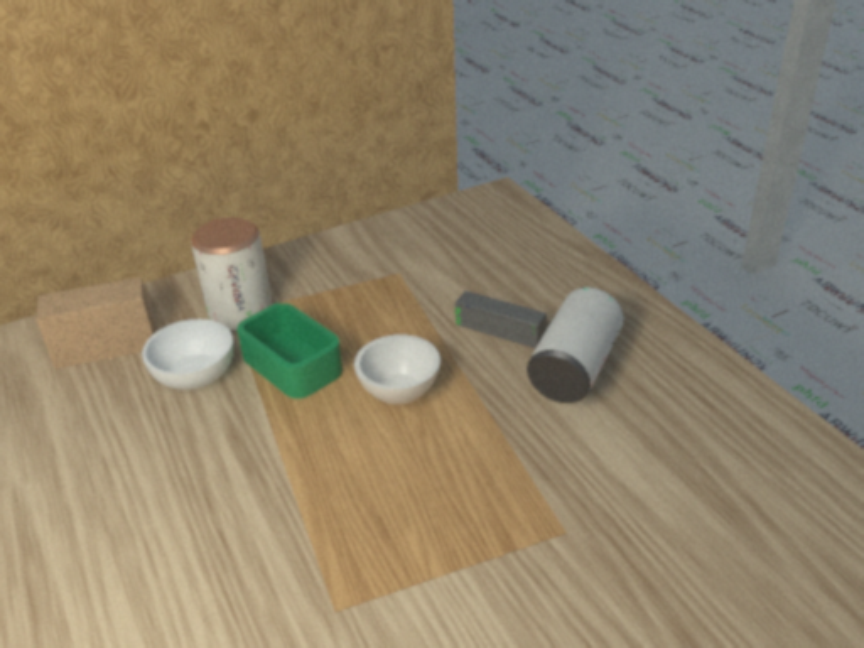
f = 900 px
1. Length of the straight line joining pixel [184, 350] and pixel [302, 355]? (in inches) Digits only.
5.2
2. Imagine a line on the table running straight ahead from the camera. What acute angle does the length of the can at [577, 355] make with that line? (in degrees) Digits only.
27
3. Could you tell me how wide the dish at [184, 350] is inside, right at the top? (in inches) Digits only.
3.4
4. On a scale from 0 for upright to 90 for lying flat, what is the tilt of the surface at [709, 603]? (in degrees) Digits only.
90
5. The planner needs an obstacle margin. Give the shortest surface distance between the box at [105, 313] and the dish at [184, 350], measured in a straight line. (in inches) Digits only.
0.7
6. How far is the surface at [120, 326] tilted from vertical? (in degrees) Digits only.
0
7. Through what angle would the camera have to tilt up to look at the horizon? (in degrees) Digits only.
37
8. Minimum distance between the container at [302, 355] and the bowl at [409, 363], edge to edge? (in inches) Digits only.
0.9
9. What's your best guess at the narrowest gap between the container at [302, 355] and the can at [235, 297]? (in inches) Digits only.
1.0
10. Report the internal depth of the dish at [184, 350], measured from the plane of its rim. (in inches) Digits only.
1.3
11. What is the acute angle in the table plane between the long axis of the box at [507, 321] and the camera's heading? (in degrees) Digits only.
59
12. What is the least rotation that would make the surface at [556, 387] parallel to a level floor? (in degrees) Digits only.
90
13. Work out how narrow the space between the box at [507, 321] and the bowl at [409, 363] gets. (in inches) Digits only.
3.1
